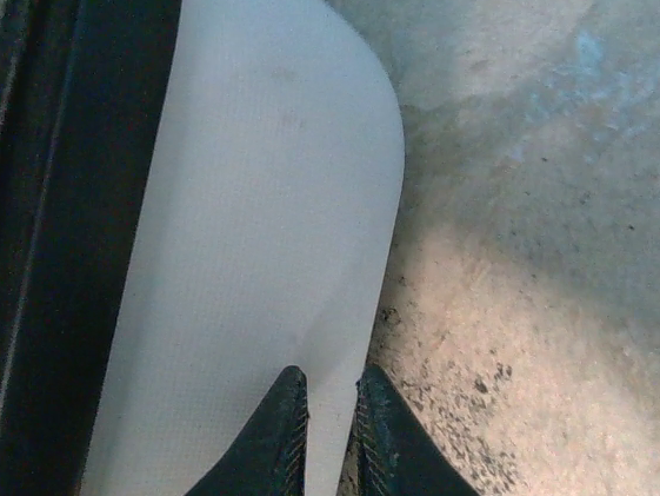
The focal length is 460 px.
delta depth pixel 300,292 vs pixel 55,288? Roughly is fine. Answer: approximately 0.04 m
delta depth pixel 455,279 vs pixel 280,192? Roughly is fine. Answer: approximately 0.04 m
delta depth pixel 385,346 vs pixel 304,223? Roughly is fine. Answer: approximately 0.05 m
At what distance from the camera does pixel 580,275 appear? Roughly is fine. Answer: approximately 0.11 m
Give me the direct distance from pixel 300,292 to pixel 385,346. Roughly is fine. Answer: approximately 0.06 m
